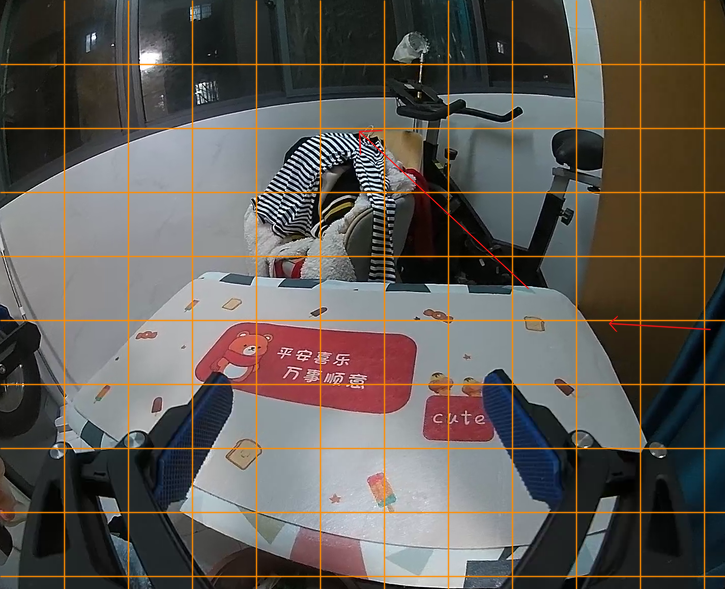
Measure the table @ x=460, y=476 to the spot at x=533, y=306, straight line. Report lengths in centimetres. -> around 40.8 centimeters
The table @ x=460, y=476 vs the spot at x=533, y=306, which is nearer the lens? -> the table @ x=460, y=476
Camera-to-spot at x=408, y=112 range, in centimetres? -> around 96.5 centimeters
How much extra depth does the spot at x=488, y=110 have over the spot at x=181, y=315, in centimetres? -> around 47.5 centimeters
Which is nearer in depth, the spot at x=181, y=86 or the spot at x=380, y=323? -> the spot at x=380, y=323
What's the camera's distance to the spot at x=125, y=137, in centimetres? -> around 87.9 centimeters
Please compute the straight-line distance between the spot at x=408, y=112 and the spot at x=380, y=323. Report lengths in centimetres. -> around 80.0 centimeters
